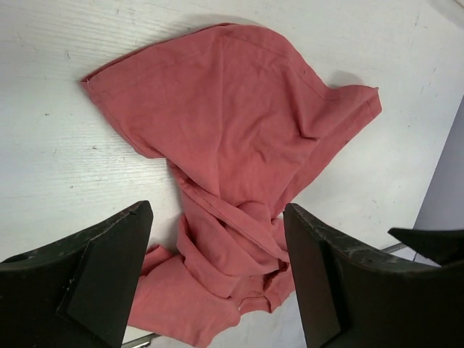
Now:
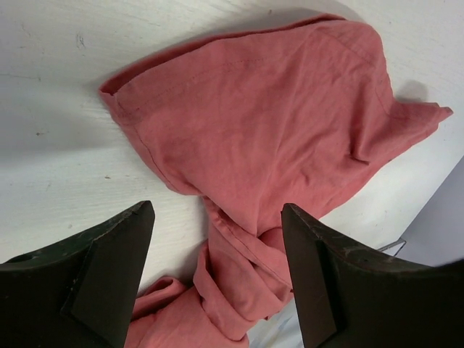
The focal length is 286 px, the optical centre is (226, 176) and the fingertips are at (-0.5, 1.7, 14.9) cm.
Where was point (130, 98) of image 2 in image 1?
[98, 85]
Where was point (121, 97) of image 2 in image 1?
[92, 83]
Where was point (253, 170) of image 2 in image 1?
[202, 140]
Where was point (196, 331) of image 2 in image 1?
[178, 283]
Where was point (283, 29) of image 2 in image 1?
[191, 33]
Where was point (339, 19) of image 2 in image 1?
[233, 24]
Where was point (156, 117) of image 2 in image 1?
[119, 99]
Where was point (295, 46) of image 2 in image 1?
[207, 45]
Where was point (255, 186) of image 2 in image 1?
[205, 152]
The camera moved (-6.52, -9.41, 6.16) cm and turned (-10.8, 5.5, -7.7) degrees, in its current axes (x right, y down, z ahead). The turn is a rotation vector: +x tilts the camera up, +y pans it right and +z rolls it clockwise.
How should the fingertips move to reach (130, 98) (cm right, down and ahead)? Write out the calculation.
Match in image 1: (98, 85)
Lens distortion: small
Without the rotation = (98, 85) rotated by (10.8, -5.5, 7.7) degrees = (69, -7)
Disparity in y = -7 - 98 = -105 px
Pixels from centre = -7 - 176 = -183 px
Depth = (focal length * move down - pixels from centre * move ahead) / disparity = (286 * (-9.41) - (-183) * 6.16) / (-105) = (-2691.26 - (-1127.28)) / (-105) = -1563.98 / (-105) = 14.9 cm
Right of the camera = (x - centre x) * depth / focal length = (130 - 226) * 14.9 / 286 = -5.0 cm
Down from the camera = (y - centre y) * depth / focal length = (98 - 176) * 14.9 / 286 = -4.1 cm
From the fingertips = (right, down, depth) - fingertips = (-5.0, -4.1, 14.9) - (-0.5, 1.7, 14.9) = (-4.5, -5.8, 0.0) cm
Between the fingers? no
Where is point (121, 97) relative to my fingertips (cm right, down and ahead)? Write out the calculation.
Match in image 1: (92, 83)
Lens distortion: small
Without the rotation = (92, 83) rotated by (10.8, -5.5, 7.7) degrees = (62, -11)
Disparity in y = -11 - 97 = -108 px
Pixels from centre = -11 - 176 = -187 px
Depth = (focal length * move down - pixels from centre * move ahead) / disparity = (286 * (-9.41) - (-187) * 6.16) / (-108) = (-2691.26 - (-1151.92)) / (-108) = -1539.34 / (-108) = 14.3 cm
Right of the camera = (x - centre x) * depth / focal length = (121 - 226) * 14.3 / 286 = -5.2 cm
Down from the camera = (y - centre y) * depth / focal length = (97 - 176) * 14.3 / 286 = -4.0 cm
From the fingertips = (right, down, depth) - fingertips = (-5.2, -4.0, 14.3) - (-0.5, 1.7, 14.9) = (-4.7, -5.7, -0.6) cm
Between the fingers? no
